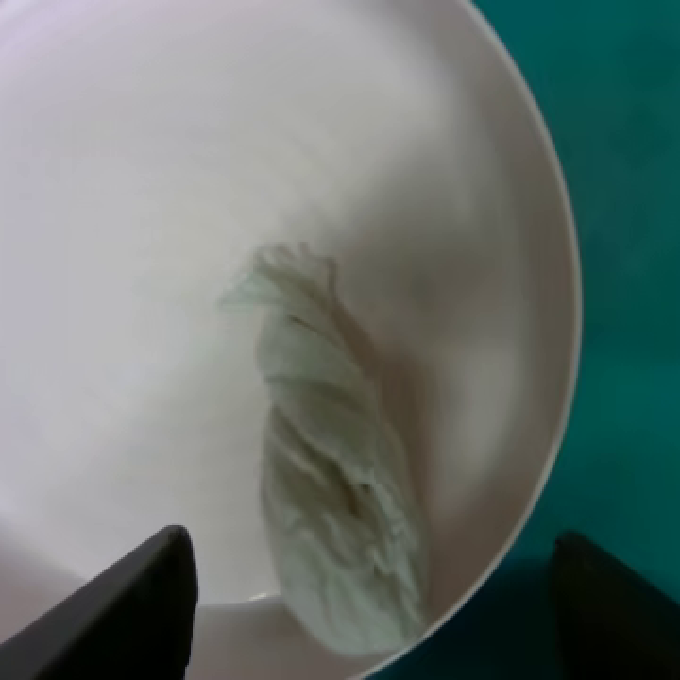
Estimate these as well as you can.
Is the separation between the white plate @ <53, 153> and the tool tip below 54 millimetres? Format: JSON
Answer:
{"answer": false}
